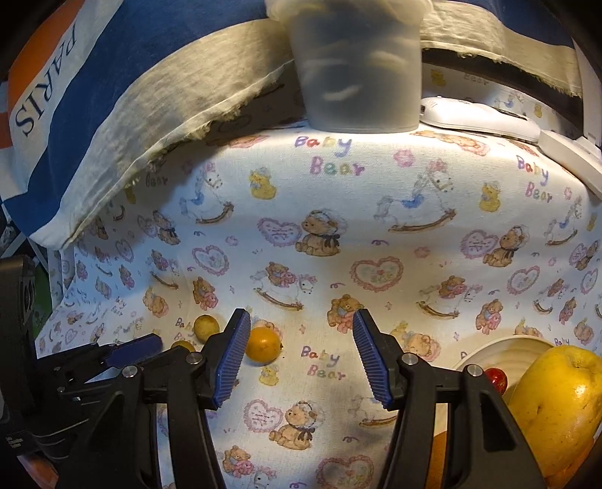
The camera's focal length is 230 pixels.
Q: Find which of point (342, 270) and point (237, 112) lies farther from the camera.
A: Point (342, 270)
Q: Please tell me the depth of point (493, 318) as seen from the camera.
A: 0.145 m
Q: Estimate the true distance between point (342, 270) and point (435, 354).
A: 0.104 m
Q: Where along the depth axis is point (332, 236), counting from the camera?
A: 0.140 m
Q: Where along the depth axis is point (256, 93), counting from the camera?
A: 0.110 m
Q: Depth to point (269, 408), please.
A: 0.137 m
